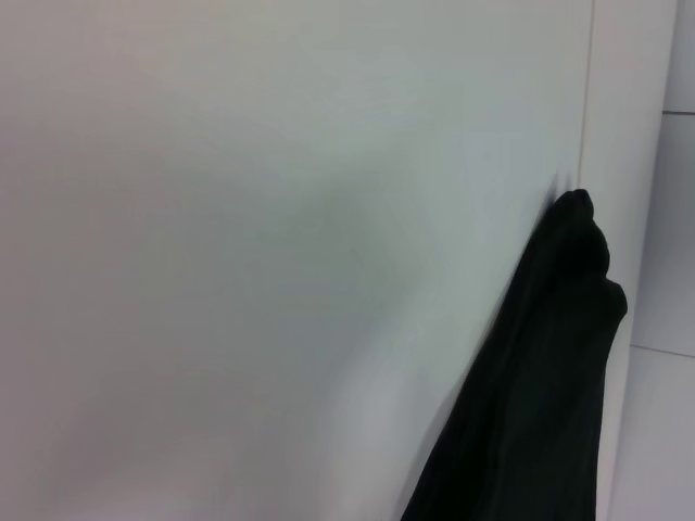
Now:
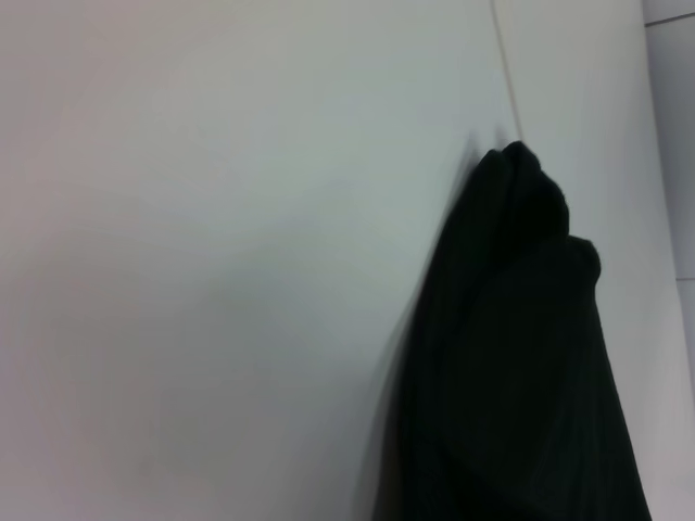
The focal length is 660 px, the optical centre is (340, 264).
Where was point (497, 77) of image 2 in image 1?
[577, 133]
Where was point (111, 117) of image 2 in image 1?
[425, 108]
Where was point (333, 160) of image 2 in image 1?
[494, 170]
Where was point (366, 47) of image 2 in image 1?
[526, 89]
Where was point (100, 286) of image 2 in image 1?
[399, 220]
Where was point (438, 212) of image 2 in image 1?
[527, 230]
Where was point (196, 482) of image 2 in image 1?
[401, 373]
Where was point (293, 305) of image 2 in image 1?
[458, 270]
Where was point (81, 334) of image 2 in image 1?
[387, 249]
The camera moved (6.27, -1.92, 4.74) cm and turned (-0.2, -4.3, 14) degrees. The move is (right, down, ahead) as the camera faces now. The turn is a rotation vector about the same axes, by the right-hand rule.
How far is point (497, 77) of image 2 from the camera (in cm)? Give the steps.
Same point in image 1: (577, 133)
Lens distortion: small
With the camera's turn undone = (577, 133) rotated by (0.2, 4.3, -14) degrees = (594, 66)
Disparity in x = 594 − 497 = 97 px
Pixels from centre = 594 − 340 = 254 px
Depth = (focal length × move right − pixels from centre × move ahead) ÷ disparity = (660 × 6.27 − 254 × 4.74) ÷ 97 = (4138.2 − 1203.96) ÷ 97 = 2934.24 ÷ 97 = 30.2 cm
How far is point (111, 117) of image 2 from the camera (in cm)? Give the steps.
Same point in image 1: (425, 108)
Lens distortion: small
With the camera's turn undone = (425, 108) rotated by (0.2, 4.3, -14) degrees = (434, 82)
Disparity in x = 434 − 111 = 323 px
Pixels from centre = 434 − 340 = 94 px
Depth = (focal length × move right − pixels from centre × move ahead) ÷ disparity = (660 × 6.27 − 94 × 4.74) ÷ 323 = (4138.2 − 445.56) ÷ 323 = 3692.64 ÷ 323 = 11.4 cm
